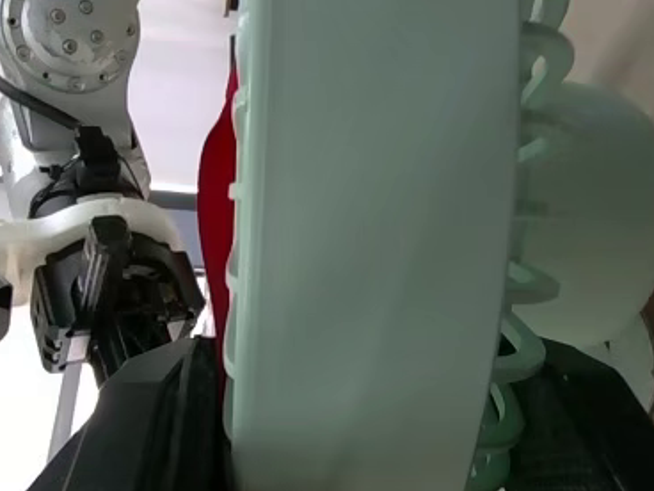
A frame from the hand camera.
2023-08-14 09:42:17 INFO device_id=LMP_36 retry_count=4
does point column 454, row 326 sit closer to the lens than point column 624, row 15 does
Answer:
yes
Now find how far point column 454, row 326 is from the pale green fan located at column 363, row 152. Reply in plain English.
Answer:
Approximately 1.7 cm.
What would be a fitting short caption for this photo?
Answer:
Pale green object between gripper jaws
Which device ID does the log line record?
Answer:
LMP_36
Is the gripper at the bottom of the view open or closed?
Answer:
It is open, with its dark jaws apart on either side of the large object.
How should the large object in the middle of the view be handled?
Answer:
Hold it by the solid smooth band and avoid squeezing the thin ribs along its sides.
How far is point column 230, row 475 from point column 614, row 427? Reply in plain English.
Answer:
About 3.8 cm apart.
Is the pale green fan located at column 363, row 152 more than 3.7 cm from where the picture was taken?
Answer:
yes
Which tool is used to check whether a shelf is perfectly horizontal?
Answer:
A spirit level
